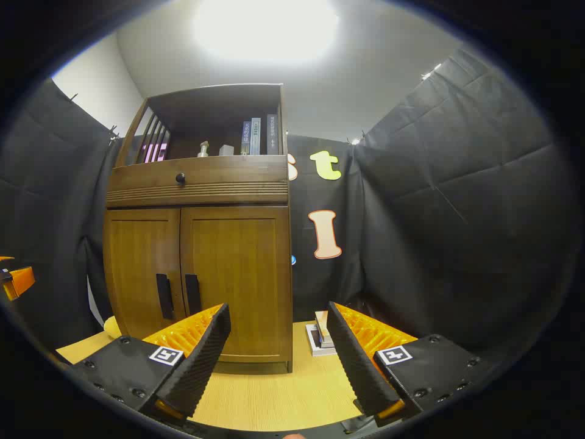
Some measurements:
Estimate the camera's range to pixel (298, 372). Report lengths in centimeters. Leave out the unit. 45.8
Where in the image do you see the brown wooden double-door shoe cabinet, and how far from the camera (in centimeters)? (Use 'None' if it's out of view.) (198, 280), 42.1cm
